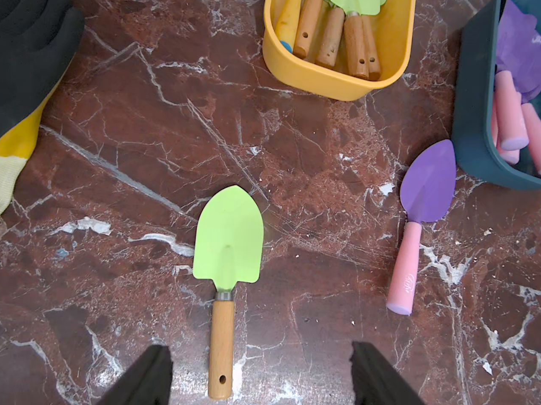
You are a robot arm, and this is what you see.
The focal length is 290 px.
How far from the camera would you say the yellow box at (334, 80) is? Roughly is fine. Approximately 30 cm.
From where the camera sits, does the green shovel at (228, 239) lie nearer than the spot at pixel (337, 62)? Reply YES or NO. YES
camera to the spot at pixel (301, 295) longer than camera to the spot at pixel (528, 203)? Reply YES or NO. NO
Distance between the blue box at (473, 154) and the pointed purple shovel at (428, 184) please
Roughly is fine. I'd say 6 cm.
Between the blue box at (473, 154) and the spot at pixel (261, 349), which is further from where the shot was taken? My answer is the blue box at (473, 154).
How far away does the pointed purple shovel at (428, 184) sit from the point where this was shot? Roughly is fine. 38 cm from the camera.
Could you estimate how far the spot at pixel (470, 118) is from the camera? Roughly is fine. About 36 cm.
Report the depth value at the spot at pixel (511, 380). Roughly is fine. I'd estimate 38 cm.
